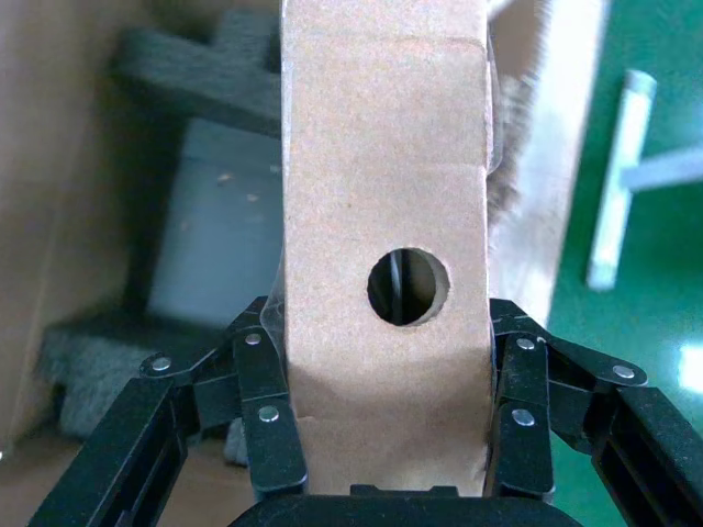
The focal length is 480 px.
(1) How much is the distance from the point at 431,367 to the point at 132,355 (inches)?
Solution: It's about 13.4 inches.
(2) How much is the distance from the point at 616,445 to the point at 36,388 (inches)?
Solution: It's about 16.9 inches.
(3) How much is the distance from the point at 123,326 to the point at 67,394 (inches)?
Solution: It's about 2.8 inches.
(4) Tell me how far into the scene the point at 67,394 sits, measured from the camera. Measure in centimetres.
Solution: It's about 39.4 centimetres away.
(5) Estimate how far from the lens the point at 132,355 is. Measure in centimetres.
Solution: 39.2 centimetres, roughly.
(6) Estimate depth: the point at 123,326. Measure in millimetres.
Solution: Somewhere near 435 millimetres.
